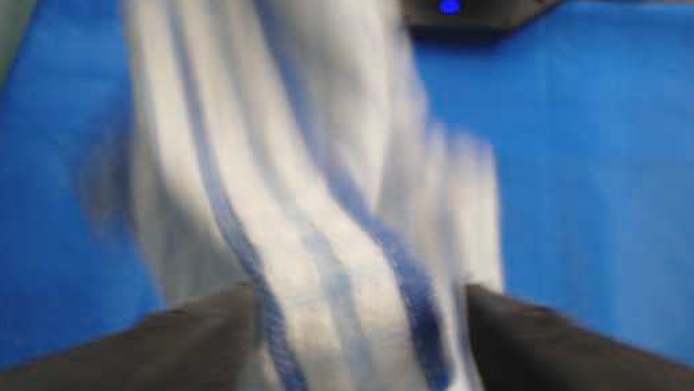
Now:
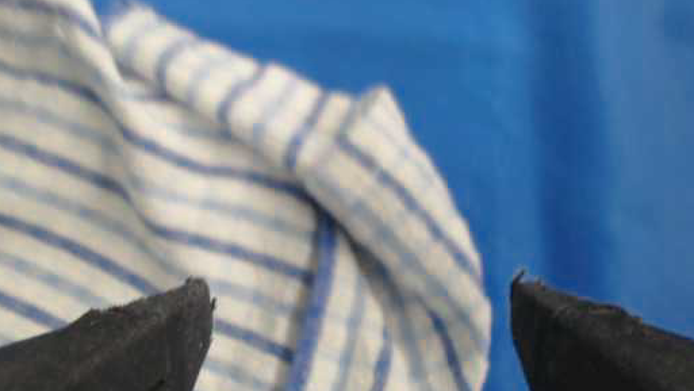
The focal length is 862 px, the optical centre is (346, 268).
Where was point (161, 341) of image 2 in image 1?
on the gripper
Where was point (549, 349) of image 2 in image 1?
on the gripper
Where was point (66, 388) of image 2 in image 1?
on the gripper
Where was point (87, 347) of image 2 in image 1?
on the gripper
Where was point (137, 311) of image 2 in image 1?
on the gripper
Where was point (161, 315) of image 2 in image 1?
on the gripper
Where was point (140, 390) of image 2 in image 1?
on the gripper
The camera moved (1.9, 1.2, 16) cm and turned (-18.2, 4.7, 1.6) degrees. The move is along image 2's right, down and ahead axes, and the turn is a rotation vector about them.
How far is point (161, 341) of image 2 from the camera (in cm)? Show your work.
Match in image 1: it moves with the camera, so can't triangulate
Depth ≈ 13.8 cm
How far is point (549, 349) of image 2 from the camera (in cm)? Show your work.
Match in image 1: it moves with the camera, so can't triangulate
Depth ≈ 13.7 cm
